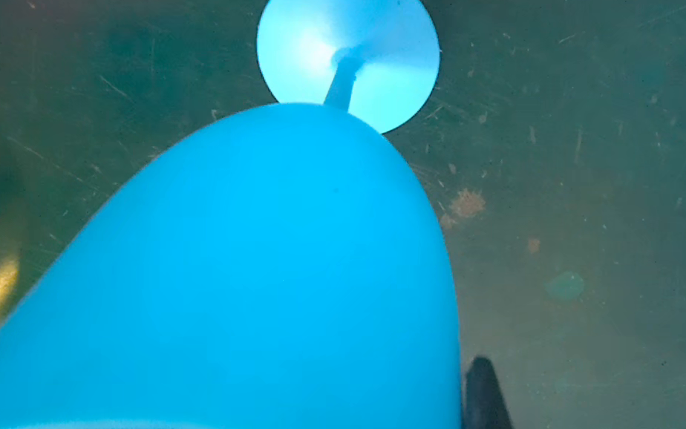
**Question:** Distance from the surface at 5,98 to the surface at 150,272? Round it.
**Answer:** 8 inches

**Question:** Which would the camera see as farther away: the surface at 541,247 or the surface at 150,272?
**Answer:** The surface at 541,247

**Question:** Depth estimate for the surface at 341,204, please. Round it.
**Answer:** 4 inches

